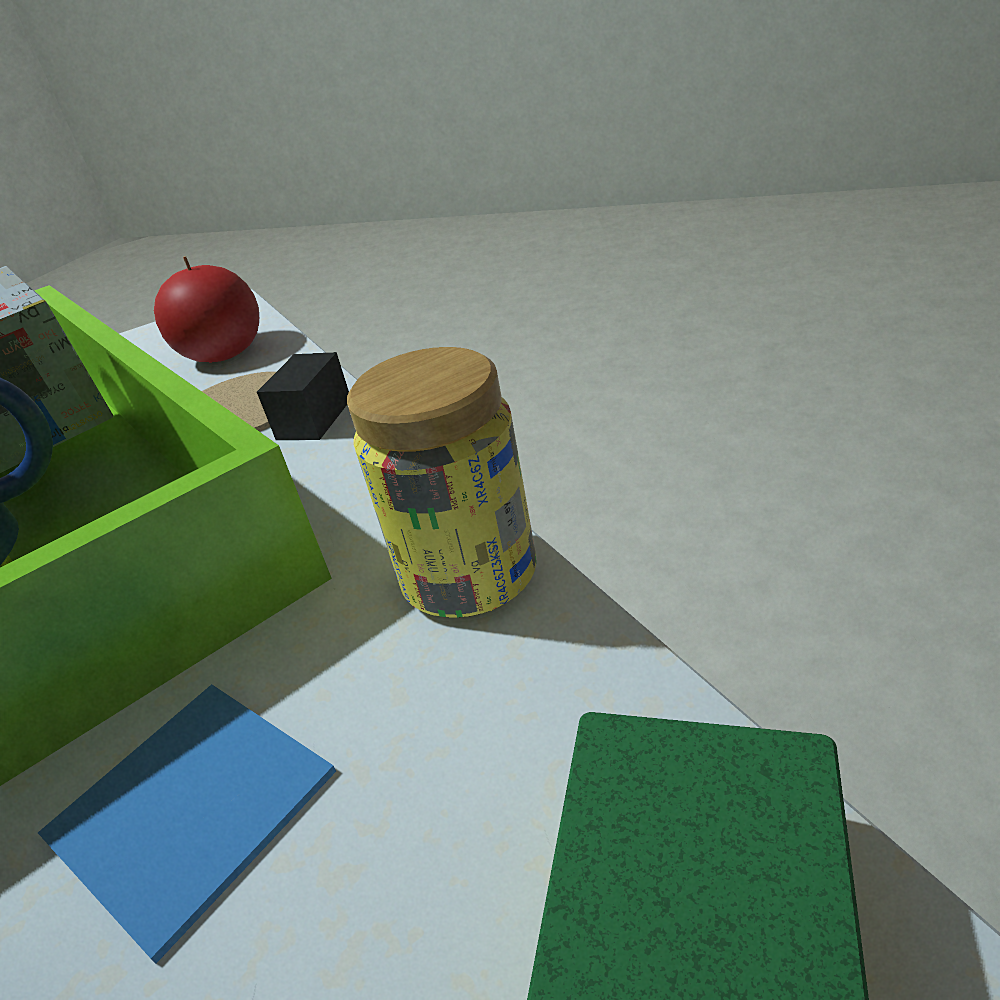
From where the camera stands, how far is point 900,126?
2.760m

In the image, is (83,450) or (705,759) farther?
(83,450)

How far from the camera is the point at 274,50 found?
11.132 feet

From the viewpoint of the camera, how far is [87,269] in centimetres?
390.4

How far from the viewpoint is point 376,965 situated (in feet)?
0.688

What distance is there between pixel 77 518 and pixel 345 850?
0.289 metres

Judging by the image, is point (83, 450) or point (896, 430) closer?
point (83, 450)

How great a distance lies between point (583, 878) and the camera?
7.13 inches

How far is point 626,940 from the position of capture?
6.63 inches

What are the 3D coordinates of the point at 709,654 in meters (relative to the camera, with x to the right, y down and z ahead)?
(0.340, 0.251, 1.204)

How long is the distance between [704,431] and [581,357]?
53.9 centimetres

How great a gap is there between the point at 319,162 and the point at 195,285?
11.518 feet

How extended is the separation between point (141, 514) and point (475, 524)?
0.126m

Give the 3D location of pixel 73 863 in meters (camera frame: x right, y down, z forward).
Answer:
(-0.142, 0.121, 0.247)

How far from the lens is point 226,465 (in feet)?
0.988

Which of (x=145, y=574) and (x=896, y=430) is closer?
(x=145, y=574)

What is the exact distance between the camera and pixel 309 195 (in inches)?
148.79
